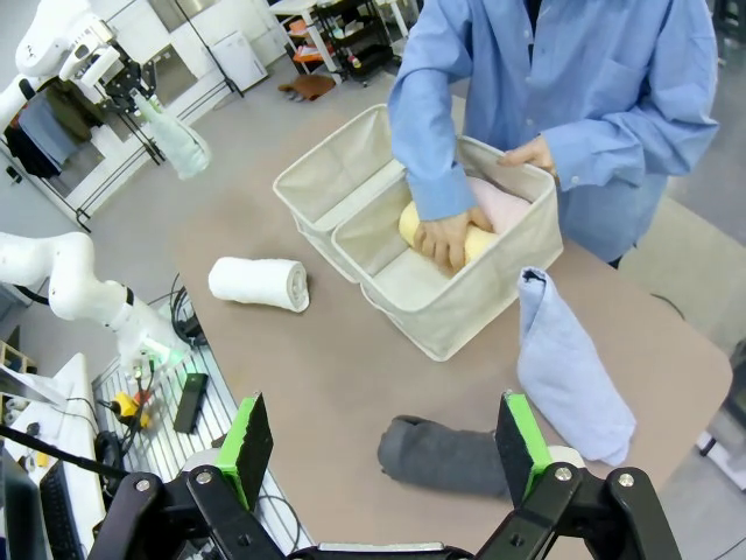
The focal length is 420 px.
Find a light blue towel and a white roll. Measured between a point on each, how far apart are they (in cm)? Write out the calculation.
Light blue towel: at (563, 376), depth ≈ 43.0 cm
White roll: at (271, 280), depth ≈ 72.5 cm
Offset in the image plane ≈ 40.6 cm
Depth offset = 72.5 − 43.0 = 29.5 cm
Total distance = √(offset in the image plane² + depth offset²) = √(40.6² + 29.5²) = 50.2 cm
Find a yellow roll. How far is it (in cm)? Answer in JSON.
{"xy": [474, 236], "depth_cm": 60.8}
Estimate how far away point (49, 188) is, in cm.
317.1
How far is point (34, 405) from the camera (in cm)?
104.2
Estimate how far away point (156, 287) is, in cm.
249.6
